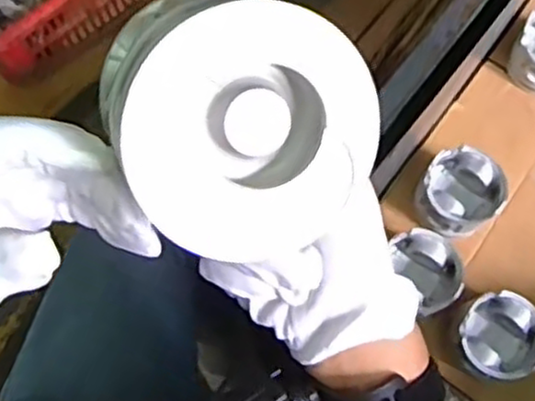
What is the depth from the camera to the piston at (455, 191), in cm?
85.9
